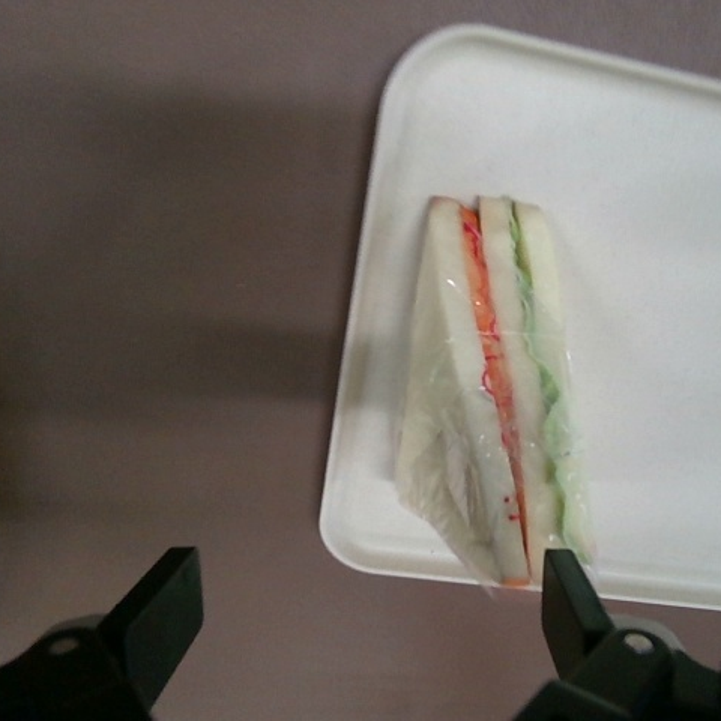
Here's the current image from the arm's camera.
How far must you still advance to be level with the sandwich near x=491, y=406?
4.9 cm
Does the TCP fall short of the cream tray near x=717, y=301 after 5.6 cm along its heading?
yep
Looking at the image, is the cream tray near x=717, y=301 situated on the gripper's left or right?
right
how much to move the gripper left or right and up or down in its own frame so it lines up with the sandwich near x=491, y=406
3.8 cm to the right; 3.1 cm up
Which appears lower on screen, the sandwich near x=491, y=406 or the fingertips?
the fingertips
